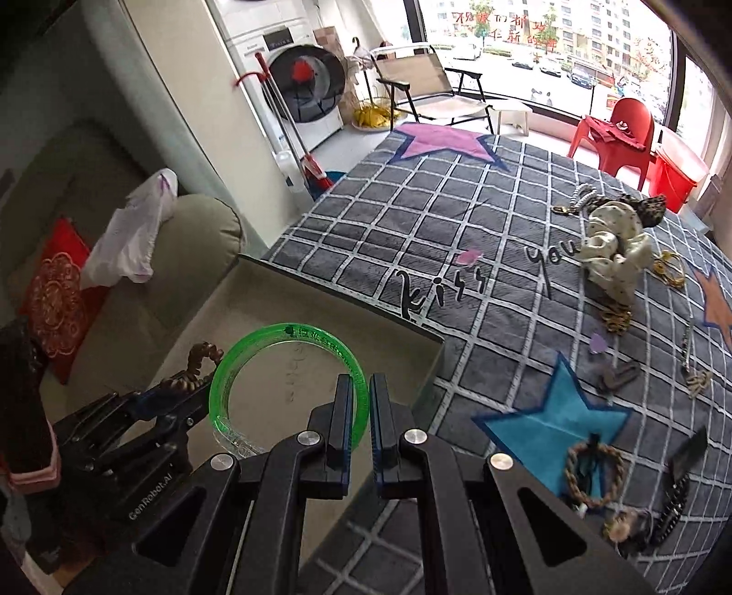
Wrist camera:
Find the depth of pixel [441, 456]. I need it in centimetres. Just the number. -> 6.8
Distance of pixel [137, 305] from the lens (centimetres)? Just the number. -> 44.3
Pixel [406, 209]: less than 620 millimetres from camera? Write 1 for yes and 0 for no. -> 1
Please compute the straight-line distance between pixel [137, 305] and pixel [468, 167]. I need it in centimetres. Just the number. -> 62.9
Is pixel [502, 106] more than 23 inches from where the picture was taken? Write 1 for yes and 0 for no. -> 1
